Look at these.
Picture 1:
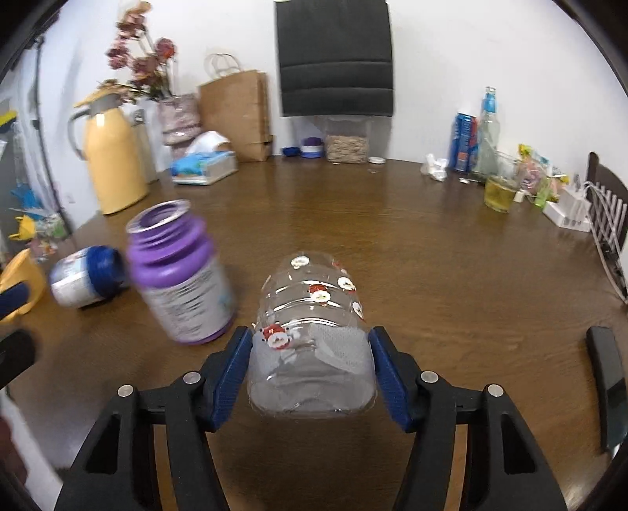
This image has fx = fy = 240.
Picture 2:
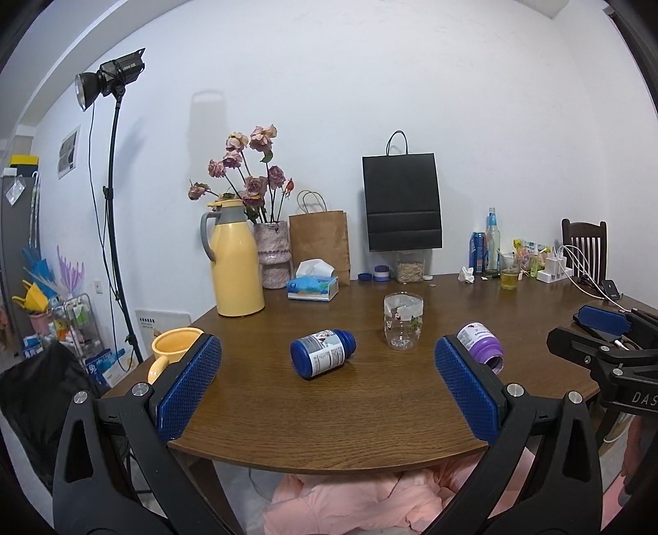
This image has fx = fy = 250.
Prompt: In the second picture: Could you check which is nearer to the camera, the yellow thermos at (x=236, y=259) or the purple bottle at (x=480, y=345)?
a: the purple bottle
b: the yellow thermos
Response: a

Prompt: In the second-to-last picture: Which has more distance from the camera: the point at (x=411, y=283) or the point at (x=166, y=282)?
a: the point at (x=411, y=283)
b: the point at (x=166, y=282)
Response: a

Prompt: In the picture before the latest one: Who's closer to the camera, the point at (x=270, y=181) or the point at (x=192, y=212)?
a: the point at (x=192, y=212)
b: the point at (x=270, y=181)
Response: a

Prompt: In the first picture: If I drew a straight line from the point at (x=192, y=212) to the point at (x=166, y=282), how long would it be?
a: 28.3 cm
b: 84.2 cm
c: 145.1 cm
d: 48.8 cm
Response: a

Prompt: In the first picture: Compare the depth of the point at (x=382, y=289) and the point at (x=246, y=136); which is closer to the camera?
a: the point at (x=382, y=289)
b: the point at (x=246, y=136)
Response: a

